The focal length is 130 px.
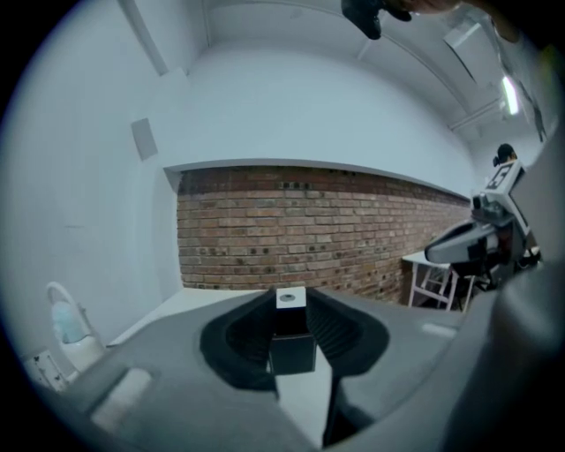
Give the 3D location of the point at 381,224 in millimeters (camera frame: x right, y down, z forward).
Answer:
(738, 1, 896)

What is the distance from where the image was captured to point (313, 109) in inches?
27.12

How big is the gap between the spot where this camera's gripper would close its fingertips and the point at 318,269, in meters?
0.773

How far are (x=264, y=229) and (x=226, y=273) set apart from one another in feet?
1.166

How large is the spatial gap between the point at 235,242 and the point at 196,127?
73.2 centimetres

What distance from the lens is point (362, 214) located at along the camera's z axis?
2.868 feet

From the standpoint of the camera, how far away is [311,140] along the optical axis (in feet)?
2.238

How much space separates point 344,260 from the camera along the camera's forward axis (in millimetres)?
844

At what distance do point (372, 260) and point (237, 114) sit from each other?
1331mm

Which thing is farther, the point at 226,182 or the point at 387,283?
the point at 387,283

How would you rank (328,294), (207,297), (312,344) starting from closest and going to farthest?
(328,294) → (312,344) → (207,297)

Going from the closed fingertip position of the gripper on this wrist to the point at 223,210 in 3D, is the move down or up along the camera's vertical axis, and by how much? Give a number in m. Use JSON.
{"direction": "up", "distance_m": 0.137}

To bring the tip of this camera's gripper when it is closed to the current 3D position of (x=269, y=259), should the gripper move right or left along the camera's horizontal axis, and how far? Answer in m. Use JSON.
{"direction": "left", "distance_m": 0.103}

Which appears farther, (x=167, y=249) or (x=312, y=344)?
(x=167, y=249)

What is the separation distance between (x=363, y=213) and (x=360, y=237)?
0.586ft

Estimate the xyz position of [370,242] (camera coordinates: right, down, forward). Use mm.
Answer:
(619, 130, 876)

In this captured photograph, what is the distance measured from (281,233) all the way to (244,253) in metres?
0.247

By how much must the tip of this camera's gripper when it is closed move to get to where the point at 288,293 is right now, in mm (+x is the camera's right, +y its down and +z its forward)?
(3, 246, 429)

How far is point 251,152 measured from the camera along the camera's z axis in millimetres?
639

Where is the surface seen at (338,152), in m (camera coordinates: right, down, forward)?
(0.313, -0.430, 0.703)

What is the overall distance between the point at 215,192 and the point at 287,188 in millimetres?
441

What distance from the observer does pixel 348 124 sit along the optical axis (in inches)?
28.30

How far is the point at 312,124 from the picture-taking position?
2.248ft

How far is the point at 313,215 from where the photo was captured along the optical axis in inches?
32.52

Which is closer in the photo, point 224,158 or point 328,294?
point 328,294

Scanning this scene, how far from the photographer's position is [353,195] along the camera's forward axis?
34.26 inches

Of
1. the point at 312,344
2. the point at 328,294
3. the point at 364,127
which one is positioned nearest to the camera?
the point at 328,294
